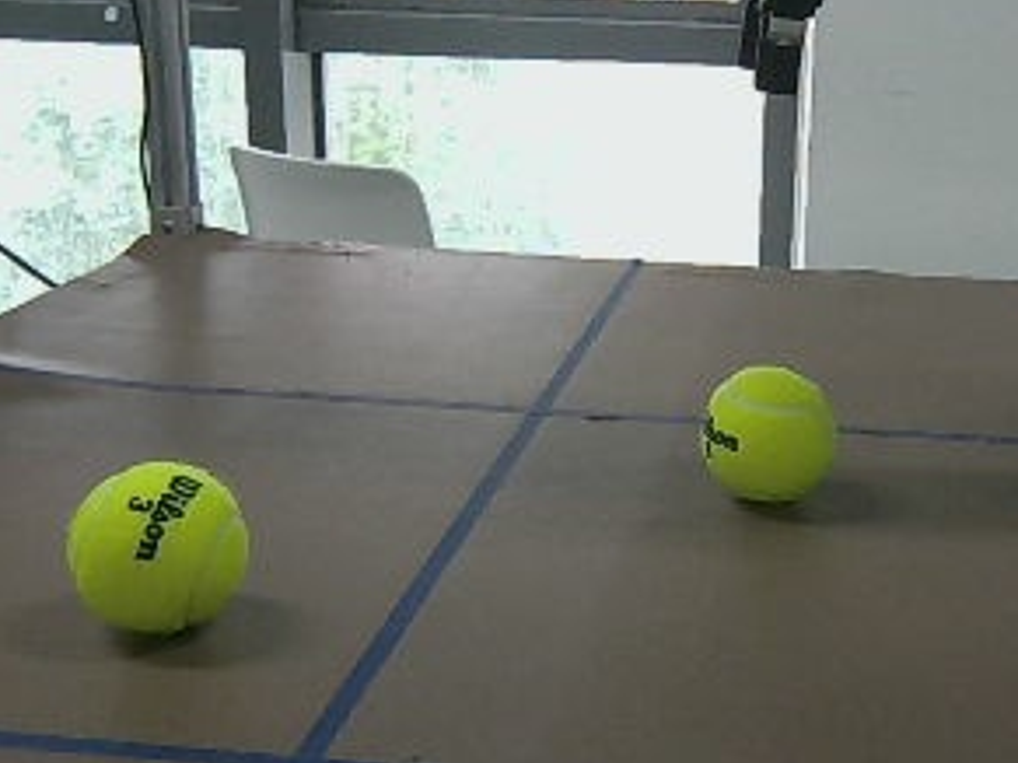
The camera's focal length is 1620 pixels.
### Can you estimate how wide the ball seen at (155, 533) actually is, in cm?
It measures about 6.7 centimeters.

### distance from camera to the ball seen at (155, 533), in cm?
Approximately 63.2 centimeters.

